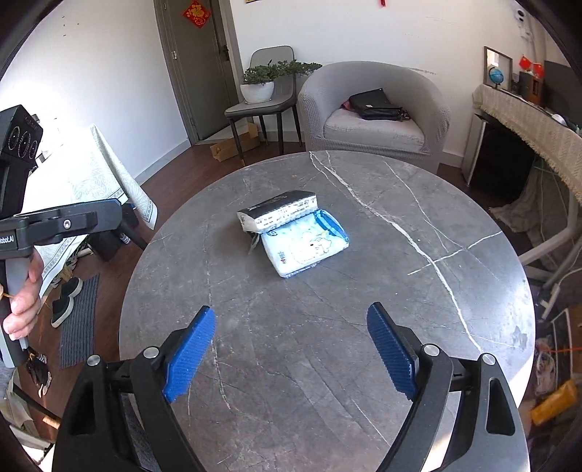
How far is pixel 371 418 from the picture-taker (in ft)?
0.367

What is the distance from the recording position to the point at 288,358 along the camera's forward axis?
152 millimetres

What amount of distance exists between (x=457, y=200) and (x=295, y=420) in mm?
325

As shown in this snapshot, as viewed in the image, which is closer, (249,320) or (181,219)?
(249,320)

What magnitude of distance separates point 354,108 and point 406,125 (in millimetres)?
317

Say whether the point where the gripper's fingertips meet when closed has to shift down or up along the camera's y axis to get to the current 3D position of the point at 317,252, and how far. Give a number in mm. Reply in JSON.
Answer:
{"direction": "up", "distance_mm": 30}

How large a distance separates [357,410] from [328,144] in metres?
1.051

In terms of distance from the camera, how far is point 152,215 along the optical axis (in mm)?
649

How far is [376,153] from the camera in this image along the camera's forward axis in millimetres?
914

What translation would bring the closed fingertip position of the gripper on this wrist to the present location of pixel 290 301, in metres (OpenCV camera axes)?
(-0.001, 0.012, 0.058)

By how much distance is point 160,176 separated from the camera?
5.626ft

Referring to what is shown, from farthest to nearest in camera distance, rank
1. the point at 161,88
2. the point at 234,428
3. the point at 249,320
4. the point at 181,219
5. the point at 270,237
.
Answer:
the point at 161,88
the point at 181,219
the point at 270,237
the point at 249,320
the point at 234,428

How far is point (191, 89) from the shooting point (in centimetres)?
176.8

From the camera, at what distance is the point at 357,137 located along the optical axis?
90.0 centimetres

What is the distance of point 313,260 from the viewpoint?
196mm

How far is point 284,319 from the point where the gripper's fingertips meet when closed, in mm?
53

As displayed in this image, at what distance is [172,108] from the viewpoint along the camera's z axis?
1722mm

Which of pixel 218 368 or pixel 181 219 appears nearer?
pixel 218 368

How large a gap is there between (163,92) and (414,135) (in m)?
2.198

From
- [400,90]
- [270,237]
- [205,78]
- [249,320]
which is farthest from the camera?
[205,78]

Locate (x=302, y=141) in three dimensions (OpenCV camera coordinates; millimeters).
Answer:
(96, -825, 1646)

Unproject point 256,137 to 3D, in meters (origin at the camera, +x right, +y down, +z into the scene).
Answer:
(-0.275, -0.881, 1.676)

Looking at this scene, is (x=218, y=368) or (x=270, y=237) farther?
(x=270, y=237)

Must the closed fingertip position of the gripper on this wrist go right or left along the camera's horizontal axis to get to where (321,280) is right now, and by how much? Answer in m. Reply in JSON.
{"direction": "right", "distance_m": 0.027}

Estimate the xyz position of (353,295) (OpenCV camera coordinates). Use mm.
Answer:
(54, 43, 183)

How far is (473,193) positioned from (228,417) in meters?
1.581

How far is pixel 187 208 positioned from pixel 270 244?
17.5cm
